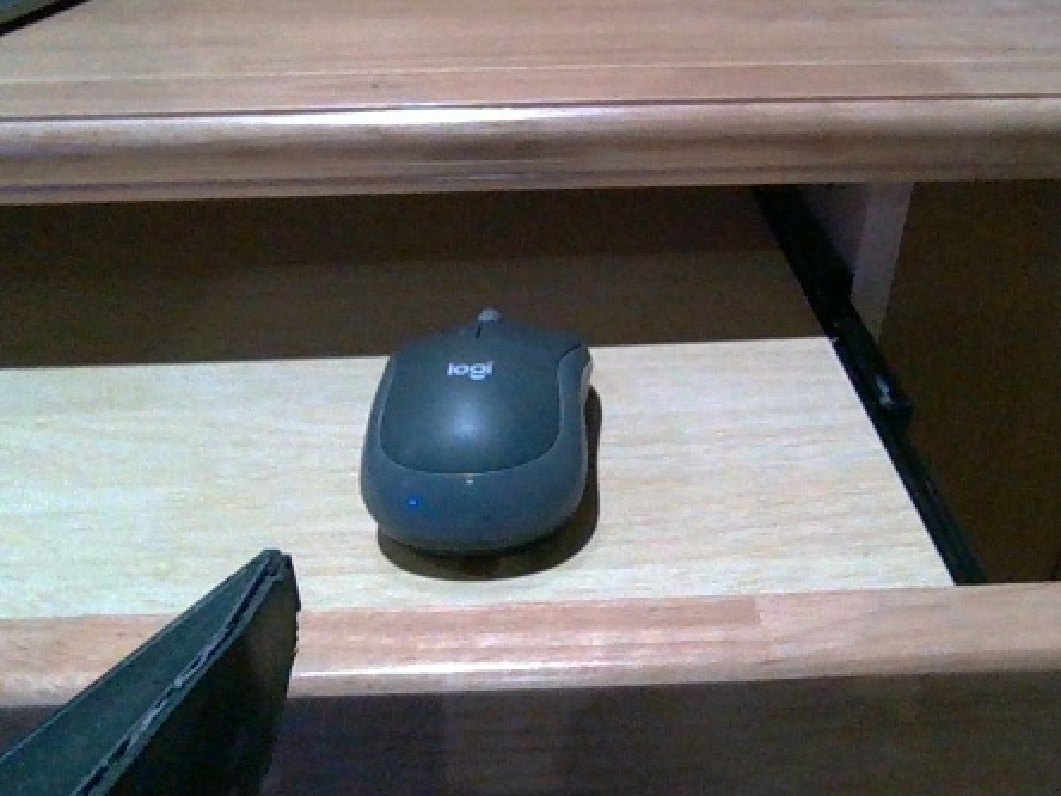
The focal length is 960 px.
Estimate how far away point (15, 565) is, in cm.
23.4
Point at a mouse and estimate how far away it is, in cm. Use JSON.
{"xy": [471, 469], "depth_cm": 22.3}
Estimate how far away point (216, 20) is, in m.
0.41
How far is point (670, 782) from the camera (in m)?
0.19
